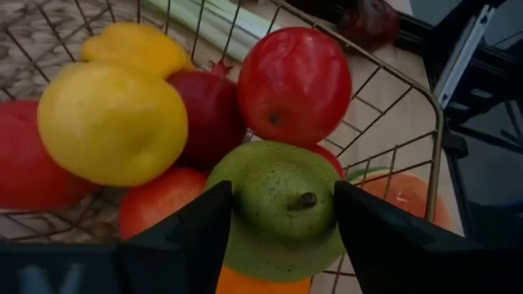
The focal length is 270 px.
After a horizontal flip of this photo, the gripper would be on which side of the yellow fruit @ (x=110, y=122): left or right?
Left.
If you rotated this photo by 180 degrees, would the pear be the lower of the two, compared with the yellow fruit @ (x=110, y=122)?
No.
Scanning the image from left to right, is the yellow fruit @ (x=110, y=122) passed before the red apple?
Yes.
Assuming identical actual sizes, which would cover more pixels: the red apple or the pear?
The pear.
